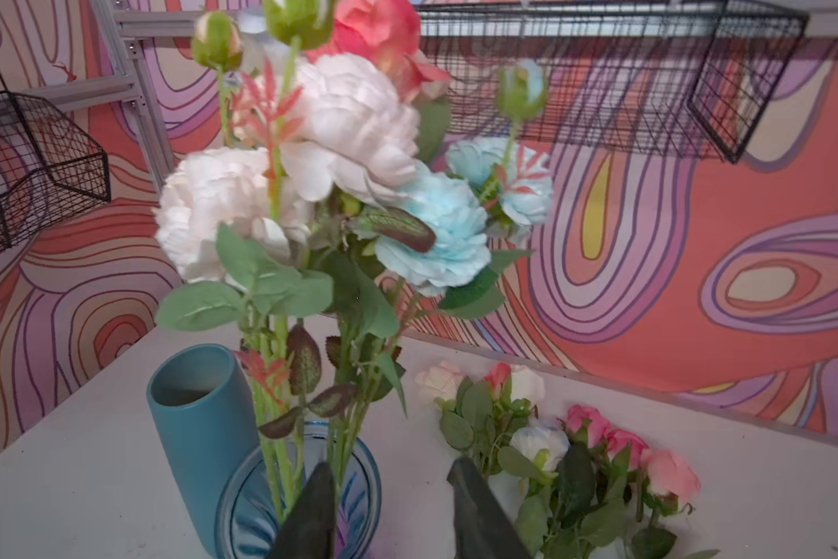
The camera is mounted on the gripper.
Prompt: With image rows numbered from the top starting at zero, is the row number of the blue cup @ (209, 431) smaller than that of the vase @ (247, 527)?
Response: Yes.

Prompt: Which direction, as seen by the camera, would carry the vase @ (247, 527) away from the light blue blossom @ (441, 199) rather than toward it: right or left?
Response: Left.

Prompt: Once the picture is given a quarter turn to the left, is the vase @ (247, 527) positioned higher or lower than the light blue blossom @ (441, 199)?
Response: Lower.

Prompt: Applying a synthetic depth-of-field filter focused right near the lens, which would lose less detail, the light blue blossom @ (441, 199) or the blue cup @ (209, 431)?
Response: The light blue blossom.

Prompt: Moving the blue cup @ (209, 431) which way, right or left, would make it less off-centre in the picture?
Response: Right.

